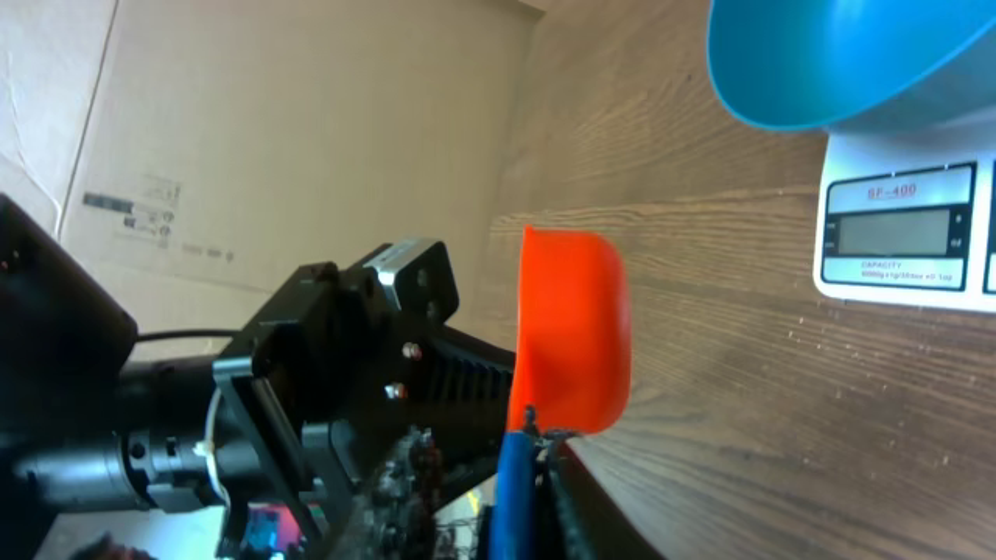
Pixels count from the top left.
[request] What is the two-direction offset between the gripper axis and the blue bowl seen at (834, 64)?
[A] right by 17.7 centimeters, up by 6.4 centimeters
[B] left by 17.7 centimeters, up by 6.4 centimeters
[C] left by 17.7 centimeters, down by 6.4 centimeters
[D] right by 17.7 centimeters, down by 6.4 centimeters
[reply] A
[request] How much does the wrist need to advance for the fingertips to be even with the blue bowl seen at (834, 64)?
[A] 5.2 centimeters
[B] 10.5 centimeters
[C] 44.0 centimeters
[D] 21.5 centimeters
[reply] D
[request] Gripper fingertips — closer to the white scale seen at (904, 224) or the orange-red scoop seen at (571, 360)?
[A] the orange-red scoop
[B] the white scale
[reply] A
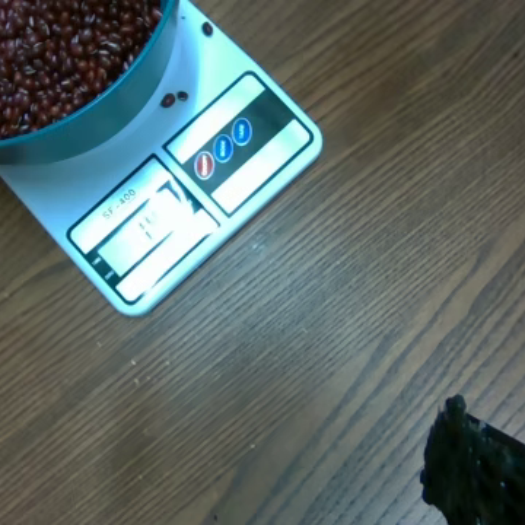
[request] How much does the wrist need to advance for the fingertips to be even with the white scale seen at (143, 203)?
[A] 18.2 centimeters
[B] 39.3 centimeters
[reply] A
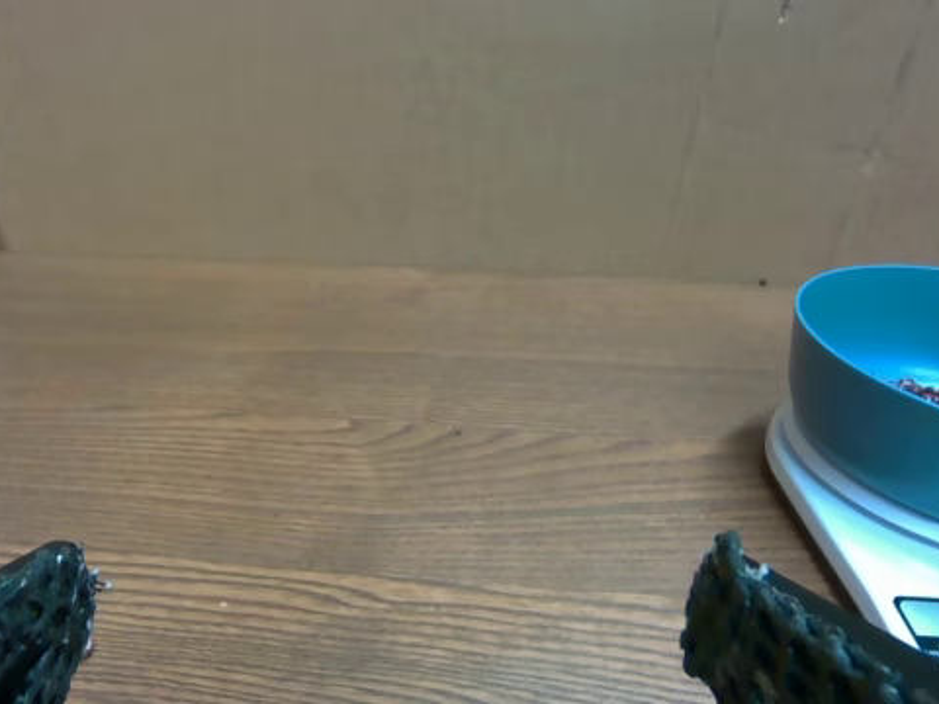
[request] How much does the wrist need to advance for the fingertips to be even with the blue bowl seen at (922, 323)?
[A] 25.9 centimeters
[B] 13.4 centimeters
[reply] A
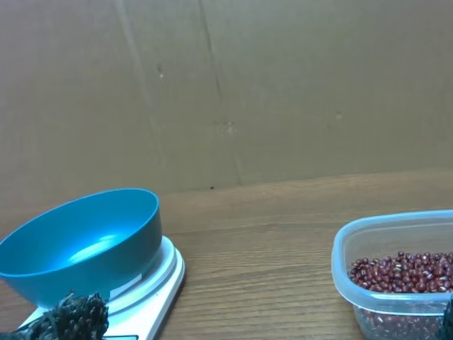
[request] How much does the wrist need to advance for the fingertips to be even with the blue bowl seen at (42, 260)?
[A] 96.2 centimeters
[B] 49.1 centimeters
[C] 25.1 centimeters
[D] 188.6 centimeters
[reply] C
